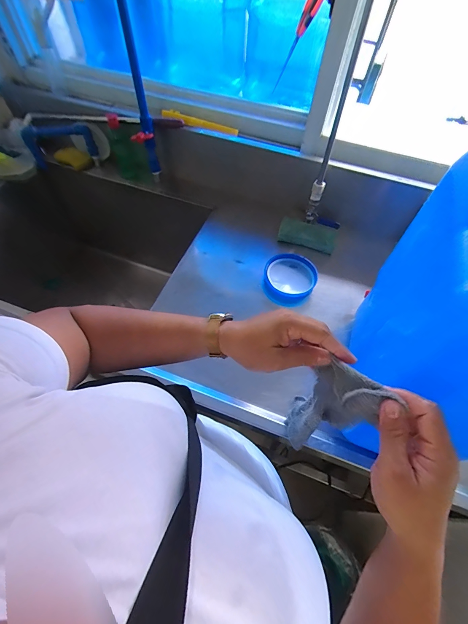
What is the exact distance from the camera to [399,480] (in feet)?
0.820

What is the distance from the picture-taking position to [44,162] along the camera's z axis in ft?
2.888

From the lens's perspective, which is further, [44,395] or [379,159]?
[379,159]

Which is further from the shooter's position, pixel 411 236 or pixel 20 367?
pixel 411 236

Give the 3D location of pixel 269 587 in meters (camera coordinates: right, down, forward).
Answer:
(0.022, 0.175, 0.191)

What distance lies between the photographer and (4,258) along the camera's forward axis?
1171mm

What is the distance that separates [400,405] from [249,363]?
0.149 meters

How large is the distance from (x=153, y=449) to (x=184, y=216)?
1.216m

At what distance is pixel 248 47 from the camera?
0.863m

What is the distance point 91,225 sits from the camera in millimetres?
1190

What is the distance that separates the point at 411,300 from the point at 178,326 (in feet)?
0.947

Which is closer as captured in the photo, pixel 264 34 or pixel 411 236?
pixel 411 236

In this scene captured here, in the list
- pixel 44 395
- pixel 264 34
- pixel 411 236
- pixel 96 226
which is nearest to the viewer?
pixel 44 395

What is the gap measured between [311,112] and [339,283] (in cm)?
40.2

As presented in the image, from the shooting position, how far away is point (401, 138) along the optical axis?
1.792 meters

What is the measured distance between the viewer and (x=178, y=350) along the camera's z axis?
0.372m

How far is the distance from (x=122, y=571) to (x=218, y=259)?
0.654 metres

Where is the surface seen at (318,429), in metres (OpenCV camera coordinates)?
(0.152, 0.211, 0.540)

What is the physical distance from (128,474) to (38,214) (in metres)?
1.121

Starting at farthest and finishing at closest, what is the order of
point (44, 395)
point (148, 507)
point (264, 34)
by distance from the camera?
point (264, 34) > point (44, 395) > point (148, 507)

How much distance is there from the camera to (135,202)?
44.84 inches

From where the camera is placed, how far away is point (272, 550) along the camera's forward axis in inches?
8.27

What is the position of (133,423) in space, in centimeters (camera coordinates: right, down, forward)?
(-7.8, 8.6, 23.4)
